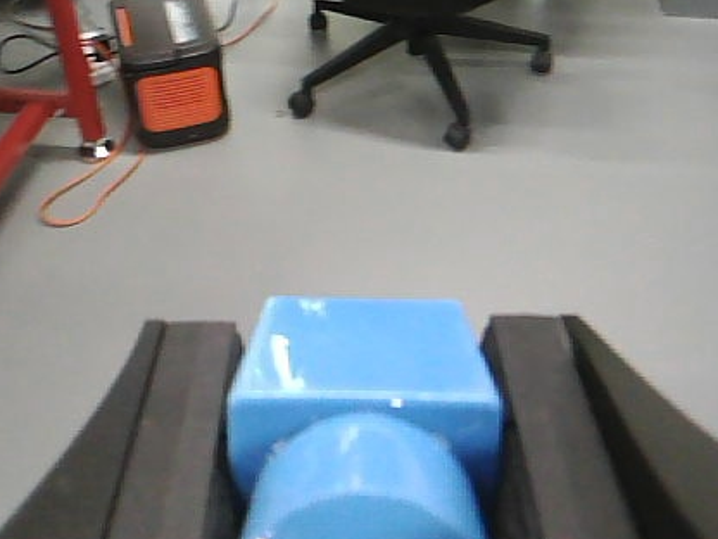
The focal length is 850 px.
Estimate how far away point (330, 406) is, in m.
0.093
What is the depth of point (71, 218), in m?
1.724
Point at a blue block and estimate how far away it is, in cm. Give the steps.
Location: (359, 429)
Endpoints: (251, 502), (477, 502)
Apparent size = 477 - 251 = 226 px
Real size ≈ 2.3 cm
Distance from the camera = focal length · real size / apparent size = 850 · 2.3 / 226 = 8.7 cm
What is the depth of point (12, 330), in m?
1.509
